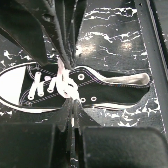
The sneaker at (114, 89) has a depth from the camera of 214 mm.
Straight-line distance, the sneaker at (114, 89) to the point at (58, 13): 140 mm.
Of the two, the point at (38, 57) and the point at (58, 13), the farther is the point at (38, 57).
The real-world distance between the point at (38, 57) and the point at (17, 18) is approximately 55 mm.
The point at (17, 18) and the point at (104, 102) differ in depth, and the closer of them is the point at (17, 18).
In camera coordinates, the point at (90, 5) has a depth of 309 mm.
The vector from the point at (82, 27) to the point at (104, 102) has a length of 171 mm.
